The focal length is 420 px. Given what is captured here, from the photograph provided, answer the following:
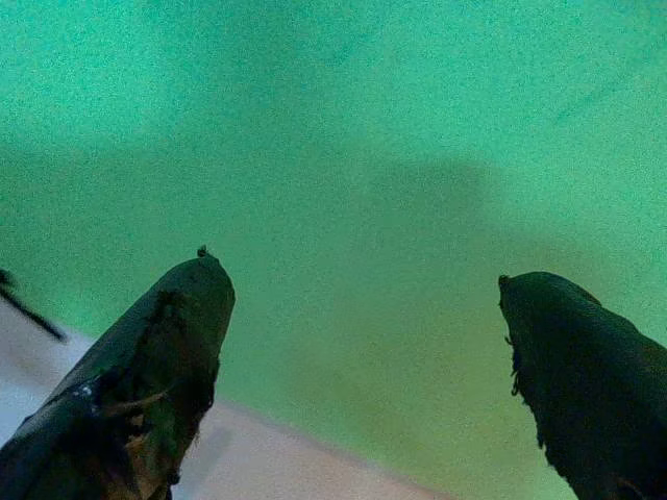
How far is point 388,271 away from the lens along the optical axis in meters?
0.21

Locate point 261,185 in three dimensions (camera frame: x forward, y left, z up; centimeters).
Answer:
(20.6, 3.5, 2.9)

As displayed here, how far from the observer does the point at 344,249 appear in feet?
0.68

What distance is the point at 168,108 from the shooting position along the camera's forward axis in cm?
20.2

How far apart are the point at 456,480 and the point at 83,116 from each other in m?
0.30

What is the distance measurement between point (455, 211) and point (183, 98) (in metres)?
0.13

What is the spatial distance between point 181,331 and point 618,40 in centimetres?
15.7

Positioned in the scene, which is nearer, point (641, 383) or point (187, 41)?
point (641, 383)

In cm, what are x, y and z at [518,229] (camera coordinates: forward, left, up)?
(17.3, -7.6, 0.7)

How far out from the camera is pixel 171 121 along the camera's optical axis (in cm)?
20.4

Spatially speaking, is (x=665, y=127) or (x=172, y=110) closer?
(x=665, y=127)

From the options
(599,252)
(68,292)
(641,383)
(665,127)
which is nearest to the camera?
(641,383)

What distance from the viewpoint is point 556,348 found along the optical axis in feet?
0.25

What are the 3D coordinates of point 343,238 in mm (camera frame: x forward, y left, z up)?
(205, -5, 4)

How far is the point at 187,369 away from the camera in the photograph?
7.1 cm

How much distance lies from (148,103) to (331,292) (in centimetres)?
13.0

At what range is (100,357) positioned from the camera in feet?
0.20

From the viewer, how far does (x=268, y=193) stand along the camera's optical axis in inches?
8.14

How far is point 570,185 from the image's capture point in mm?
160

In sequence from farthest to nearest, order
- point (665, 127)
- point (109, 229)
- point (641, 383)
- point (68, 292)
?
point (68, 292)
point (109, 229)
point (665, 127)
point (641, 383)

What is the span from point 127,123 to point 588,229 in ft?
0.71

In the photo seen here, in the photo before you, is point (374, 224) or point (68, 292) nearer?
point (374, 224)

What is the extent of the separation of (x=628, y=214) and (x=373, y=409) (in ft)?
0.57
